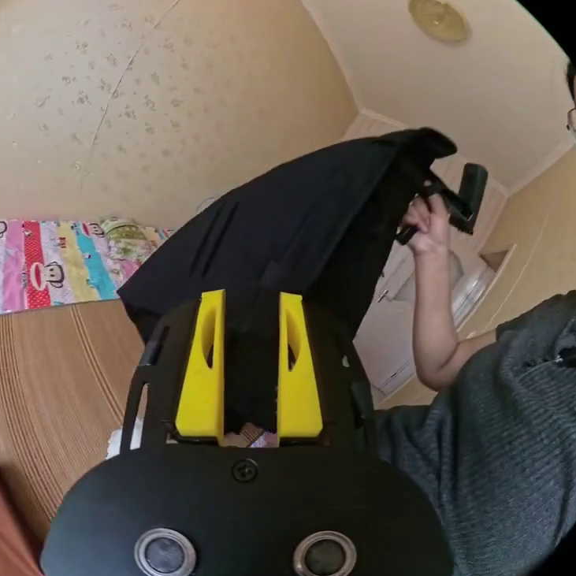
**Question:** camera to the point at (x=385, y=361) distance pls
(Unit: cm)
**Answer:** 247.4 cm

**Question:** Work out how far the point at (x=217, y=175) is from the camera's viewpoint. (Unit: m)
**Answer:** 1.545 m

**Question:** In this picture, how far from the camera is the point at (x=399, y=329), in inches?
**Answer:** 93.6 in

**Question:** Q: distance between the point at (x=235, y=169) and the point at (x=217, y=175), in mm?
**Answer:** 178 mm

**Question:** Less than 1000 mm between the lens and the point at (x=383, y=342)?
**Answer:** no

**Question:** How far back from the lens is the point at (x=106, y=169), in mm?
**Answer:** 881 mm

